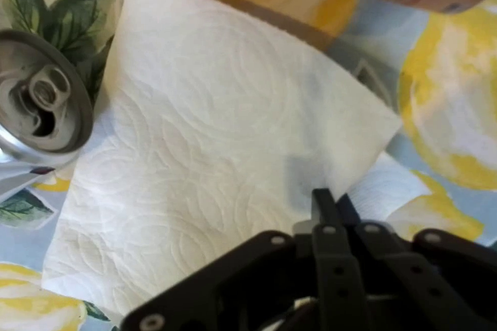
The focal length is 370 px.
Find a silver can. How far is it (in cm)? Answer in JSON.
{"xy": [15, 113], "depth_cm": 14.5}
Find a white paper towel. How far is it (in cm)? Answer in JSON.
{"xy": [241, 124], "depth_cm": 16.9}
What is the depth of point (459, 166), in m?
0.17
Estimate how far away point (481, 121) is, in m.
0.16
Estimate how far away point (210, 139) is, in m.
0.17
